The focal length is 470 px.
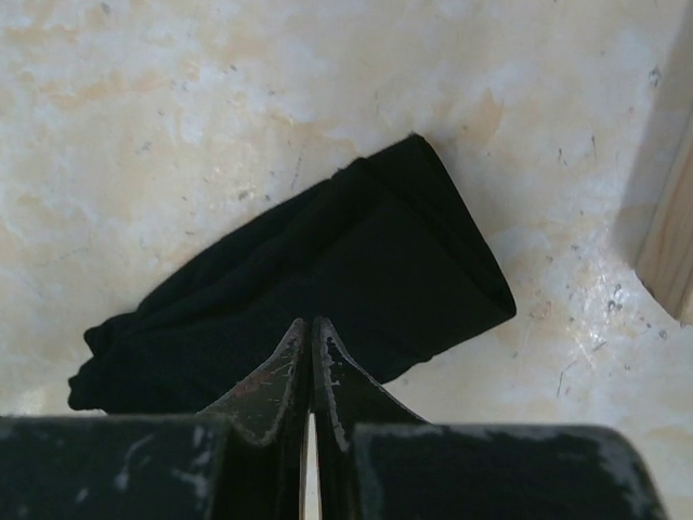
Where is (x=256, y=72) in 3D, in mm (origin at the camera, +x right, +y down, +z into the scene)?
(-41, -84, 208)

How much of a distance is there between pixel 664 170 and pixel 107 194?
25.9 cm

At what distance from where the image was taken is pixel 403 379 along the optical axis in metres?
0.224

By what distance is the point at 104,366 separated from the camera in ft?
0.878

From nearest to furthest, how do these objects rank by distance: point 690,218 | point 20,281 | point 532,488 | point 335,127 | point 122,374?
point 532,488, point 690,218, point 335,127, point 122,374, point 20,281

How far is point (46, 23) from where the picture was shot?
23.7 centimetres

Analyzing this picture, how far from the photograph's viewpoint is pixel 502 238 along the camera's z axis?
0.635 ft

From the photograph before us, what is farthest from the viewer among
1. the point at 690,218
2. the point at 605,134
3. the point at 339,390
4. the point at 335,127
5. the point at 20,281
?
the point at 20,281

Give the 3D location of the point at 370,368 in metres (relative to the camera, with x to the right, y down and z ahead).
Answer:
(0.011, 0.051, 0.221)

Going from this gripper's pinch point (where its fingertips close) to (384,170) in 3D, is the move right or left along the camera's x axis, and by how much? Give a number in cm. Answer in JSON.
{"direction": "right", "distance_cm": 2.7}

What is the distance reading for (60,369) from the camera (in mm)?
303

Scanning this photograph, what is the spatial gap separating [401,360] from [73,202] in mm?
205

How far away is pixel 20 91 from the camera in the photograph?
0.835ft

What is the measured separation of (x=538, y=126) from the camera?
0.179 m

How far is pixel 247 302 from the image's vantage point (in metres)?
0.232

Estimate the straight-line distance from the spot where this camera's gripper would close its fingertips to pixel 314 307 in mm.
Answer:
69

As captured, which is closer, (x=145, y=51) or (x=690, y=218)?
(x=690, y=218)

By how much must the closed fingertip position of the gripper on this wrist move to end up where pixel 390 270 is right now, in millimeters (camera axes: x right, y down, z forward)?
(29, -17, 53)

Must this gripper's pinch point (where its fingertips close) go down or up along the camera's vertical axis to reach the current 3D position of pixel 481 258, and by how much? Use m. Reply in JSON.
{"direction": "up", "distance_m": 0.022}

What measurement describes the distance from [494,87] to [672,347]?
0.121m

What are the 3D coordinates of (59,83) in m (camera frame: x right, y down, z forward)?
(-0.156, -0.095, 0.245)

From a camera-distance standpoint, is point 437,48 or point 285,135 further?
point 285,135

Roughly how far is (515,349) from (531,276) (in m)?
0.033

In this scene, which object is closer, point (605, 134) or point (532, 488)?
point (532, 488)

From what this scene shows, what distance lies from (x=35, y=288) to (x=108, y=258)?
0.072 m

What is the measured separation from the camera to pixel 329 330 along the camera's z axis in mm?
129

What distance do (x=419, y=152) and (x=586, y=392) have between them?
12.2 cm
